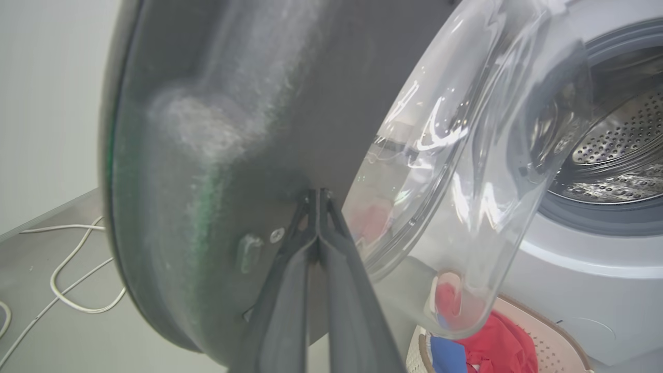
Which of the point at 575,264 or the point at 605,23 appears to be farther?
the point at 575,264

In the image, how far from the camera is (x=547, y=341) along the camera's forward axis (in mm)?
472

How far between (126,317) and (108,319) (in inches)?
1.42

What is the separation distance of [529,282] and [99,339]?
2.934ft

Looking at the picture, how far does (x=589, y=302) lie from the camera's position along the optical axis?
467 millimetres

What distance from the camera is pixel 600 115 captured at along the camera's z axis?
362 mm

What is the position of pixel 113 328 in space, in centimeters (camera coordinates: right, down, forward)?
(-45.3, 31.4, 50.9)

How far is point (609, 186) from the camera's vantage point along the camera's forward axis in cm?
40.1

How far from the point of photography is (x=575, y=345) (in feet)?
1.456

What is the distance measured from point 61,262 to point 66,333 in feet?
0.697

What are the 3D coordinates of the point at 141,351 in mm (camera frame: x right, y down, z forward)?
(-373, 342, 484)

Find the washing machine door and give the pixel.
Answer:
(233, 130)

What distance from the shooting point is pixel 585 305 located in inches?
18.67

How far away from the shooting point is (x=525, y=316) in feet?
1.577

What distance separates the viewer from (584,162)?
40.5 cm

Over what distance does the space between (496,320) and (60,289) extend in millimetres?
966

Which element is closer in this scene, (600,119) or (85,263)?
(600,119)

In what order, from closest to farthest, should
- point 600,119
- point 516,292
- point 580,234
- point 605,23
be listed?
point 605,23
point 600,119
point 580,234
point 516,292
